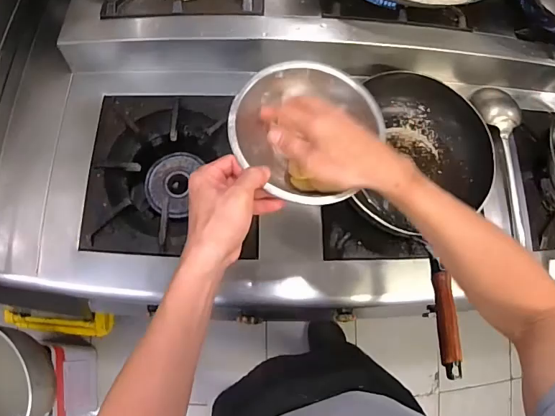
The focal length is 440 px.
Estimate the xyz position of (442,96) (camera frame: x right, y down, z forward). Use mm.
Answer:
(302, -197, 747)

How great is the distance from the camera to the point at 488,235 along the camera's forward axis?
1.223 feet

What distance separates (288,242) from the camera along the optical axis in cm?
73.5

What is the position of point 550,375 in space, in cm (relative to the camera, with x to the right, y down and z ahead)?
(22.0, 14.1, 29.1)

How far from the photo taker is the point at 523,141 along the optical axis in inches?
32.76

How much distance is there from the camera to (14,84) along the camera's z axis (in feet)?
2.410

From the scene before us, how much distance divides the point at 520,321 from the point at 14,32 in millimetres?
937

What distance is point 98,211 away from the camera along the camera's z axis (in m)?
0.706

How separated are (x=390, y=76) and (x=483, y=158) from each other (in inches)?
8.95

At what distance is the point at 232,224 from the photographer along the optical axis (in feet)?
1.347

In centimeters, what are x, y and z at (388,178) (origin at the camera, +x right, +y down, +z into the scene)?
(10.7, -2.7, 41.7)

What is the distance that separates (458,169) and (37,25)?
0.885 m

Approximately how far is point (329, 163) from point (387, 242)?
12.39 inches

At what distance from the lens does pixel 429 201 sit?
1.320 feet

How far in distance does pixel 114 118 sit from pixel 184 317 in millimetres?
505

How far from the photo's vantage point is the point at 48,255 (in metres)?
0.682

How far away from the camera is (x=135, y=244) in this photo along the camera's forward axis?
0.681m

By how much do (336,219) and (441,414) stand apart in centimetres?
107.5
